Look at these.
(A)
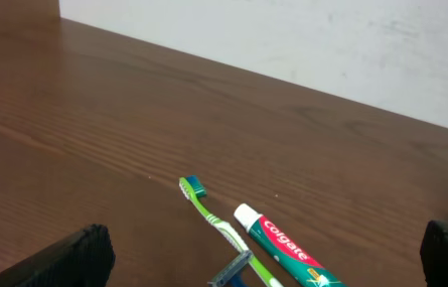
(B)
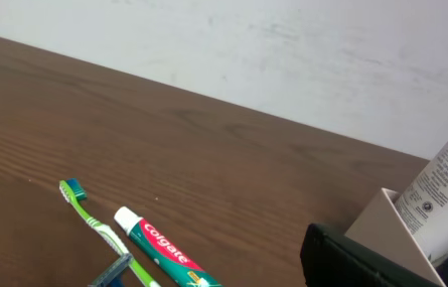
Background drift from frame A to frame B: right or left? left
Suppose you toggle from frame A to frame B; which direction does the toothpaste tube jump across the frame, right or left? left
